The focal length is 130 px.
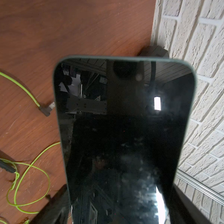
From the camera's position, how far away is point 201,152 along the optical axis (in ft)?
1.812

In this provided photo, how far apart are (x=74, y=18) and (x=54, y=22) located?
0.032 meters

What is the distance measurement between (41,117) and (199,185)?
2.882 feet

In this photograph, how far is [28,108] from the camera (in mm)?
171

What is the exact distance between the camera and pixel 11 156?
0.581 feet

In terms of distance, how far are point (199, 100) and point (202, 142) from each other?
213 mm

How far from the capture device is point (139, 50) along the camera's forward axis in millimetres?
364

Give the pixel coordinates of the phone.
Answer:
(123, 145)

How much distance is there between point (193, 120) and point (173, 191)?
49.9cm

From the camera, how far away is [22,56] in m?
0.143

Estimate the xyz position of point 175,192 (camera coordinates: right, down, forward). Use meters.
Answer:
(0.040, 0.047, 0.075)

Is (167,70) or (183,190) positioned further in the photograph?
(183,190)

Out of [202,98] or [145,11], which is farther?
[202,98]

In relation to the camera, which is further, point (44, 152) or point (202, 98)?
point (202, 98)

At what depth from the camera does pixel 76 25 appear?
7.10 inches

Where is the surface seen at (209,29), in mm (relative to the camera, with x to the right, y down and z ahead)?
(243, -191, 300)

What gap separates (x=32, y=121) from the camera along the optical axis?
7.20 inches

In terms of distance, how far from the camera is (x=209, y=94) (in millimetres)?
387
